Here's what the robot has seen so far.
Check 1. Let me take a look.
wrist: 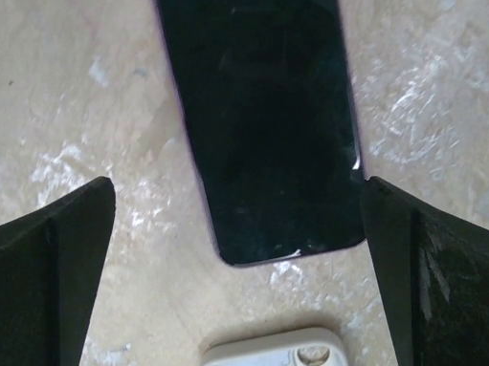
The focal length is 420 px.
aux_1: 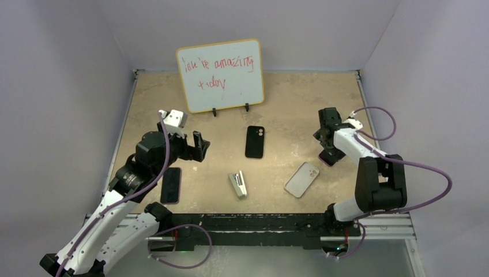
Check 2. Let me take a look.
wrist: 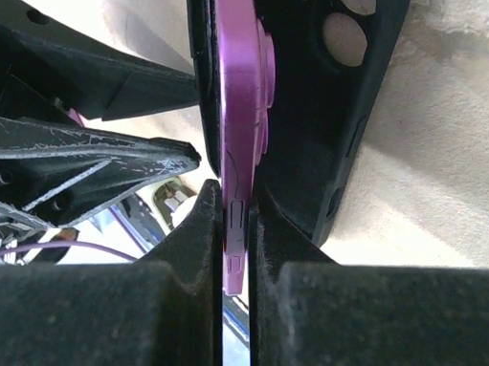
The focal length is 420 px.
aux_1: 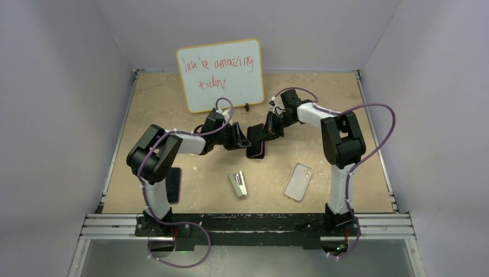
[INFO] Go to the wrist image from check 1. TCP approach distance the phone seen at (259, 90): 0.04 m
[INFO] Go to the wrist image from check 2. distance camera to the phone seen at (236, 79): 0.08 m
